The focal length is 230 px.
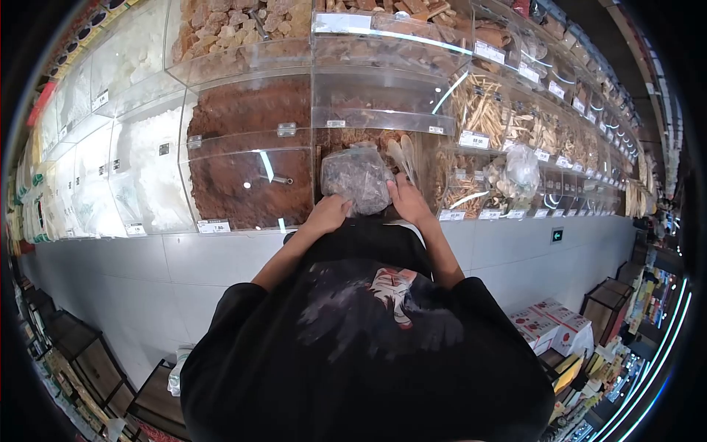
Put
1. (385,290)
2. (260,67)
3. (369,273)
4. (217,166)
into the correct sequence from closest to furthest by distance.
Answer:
1. (385,290)
2. (369,273)
3. (260,67)
4. (217,166)

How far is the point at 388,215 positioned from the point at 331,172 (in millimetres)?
214

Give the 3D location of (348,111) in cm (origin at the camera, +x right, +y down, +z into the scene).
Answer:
(-0.6, -35.4, 63.9)

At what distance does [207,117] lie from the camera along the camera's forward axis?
1.445 ft

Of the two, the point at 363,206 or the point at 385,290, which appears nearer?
the point at 385,290

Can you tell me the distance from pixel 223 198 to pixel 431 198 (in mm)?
621

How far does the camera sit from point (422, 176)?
2.347 ft

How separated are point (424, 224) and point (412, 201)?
6.1cm

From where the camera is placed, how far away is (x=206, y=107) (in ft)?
1.44

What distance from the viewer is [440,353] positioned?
207 millimetres

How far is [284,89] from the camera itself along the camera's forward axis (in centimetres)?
46.1

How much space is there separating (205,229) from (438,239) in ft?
1.90

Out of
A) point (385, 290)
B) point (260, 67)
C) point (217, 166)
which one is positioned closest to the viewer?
point (385, 290)

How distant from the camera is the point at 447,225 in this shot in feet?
4.96

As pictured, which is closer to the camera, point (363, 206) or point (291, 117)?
point (291, 117)

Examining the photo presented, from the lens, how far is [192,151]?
444 millimetres

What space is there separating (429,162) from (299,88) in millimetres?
465

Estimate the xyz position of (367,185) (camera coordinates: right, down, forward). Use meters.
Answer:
(0.041, -0.096, 0.536)

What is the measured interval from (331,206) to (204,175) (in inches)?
13.43

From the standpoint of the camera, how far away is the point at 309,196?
1.824 feet

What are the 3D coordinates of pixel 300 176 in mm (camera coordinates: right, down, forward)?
(-118, -118, 525)

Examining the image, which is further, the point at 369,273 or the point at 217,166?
the point at 217,166

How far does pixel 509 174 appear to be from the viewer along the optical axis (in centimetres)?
54.7
